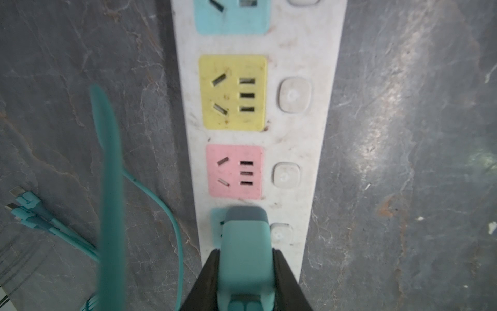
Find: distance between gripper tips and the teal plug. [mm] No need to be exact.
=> 13 millimeters
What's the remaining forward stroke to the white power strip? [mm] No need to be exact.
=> 27 millimeters
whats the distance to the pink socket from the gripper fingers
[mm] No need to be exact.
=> 44 millimeters
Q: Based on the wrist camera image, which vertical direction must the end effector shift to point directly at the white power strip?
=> Up
